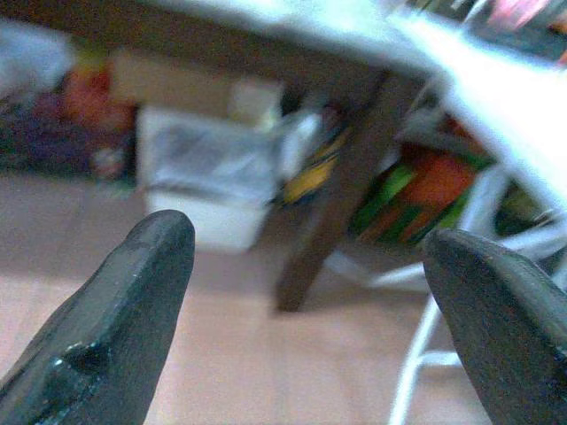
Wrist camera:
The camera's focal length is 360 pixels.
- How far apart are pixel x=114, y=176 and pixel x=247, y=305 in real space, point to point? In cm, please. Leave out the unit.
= 57.1
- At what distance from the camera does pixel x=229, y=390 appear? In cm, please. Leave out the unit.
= 80.0
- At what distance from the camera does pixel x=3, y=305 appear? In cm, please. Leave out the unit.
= 78.8
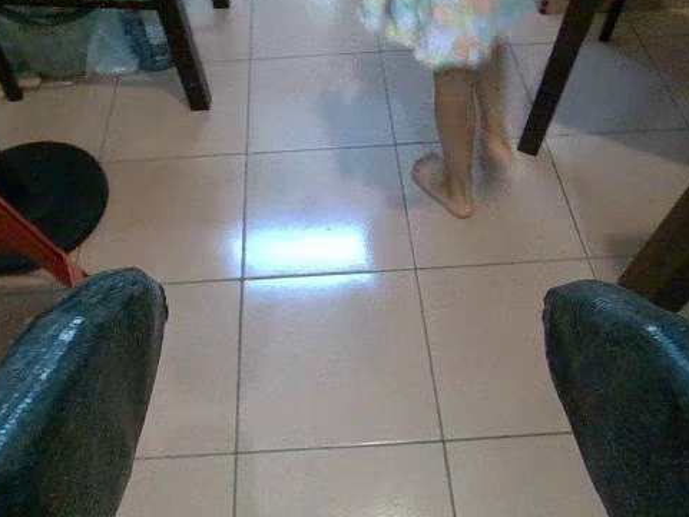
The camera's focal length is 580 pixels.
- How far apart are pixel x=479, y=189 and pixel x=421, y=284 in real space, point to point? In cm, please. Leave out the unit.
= 21.4
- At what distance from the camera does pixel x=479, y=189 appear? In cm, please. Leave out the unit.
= 99.1
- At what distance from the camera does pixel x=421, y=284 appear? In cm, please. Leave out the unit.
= 89.1
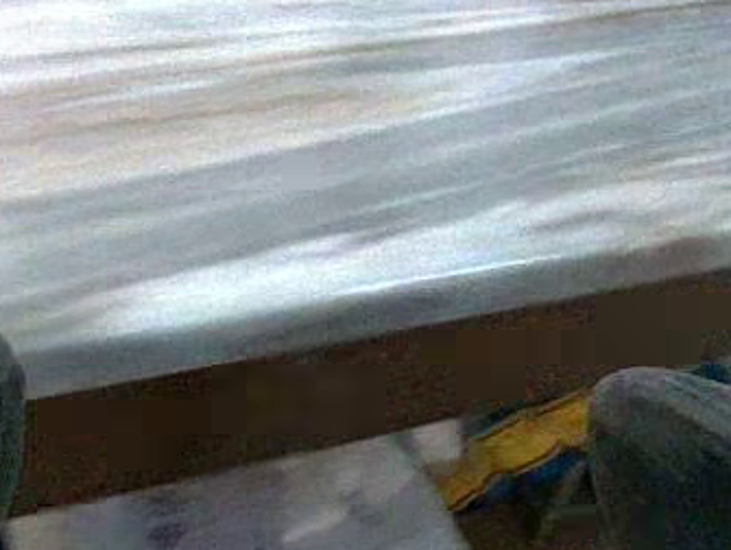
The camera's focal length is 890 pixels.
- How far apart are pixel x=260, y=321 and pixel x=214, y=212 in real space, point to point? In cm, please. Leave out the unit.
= 4.6
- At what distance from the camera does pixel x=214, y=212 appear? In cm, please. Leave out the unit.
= 25.4
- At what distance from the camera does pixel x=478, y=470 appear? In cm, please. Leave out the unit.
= 89.8
